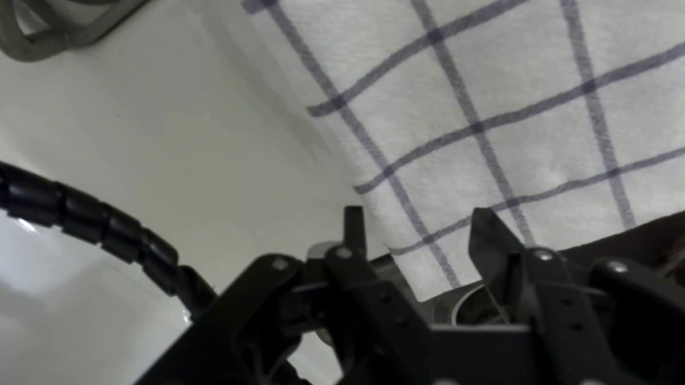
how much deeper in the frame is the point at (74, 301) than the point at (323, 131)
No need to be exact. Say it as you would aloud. Five inches
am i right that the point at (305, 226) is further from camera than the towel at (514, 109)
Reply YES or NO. YES
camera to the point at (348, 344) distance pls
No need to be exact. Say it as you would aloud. Four inches
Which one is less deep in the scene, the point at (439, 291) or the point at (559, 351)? The point at (559, 351)
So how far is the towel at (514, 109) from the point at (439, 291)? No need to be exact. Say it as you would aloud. Four inches
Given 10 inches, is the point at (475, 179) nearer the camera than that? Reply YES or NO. YES
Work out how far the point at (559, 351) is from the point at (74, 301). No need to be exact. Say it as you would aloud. Eleven inches
